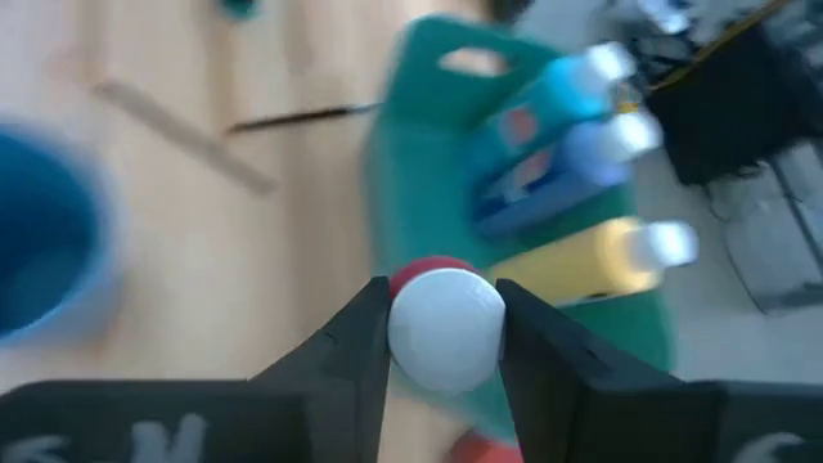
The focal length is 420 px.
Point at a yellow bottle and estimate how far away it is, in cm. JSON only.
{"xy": [607, 263], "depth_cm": 25.5}
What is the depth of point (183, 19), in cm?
32.6
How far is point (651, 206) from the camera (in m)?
1.981
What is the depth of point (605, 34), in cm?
229.4
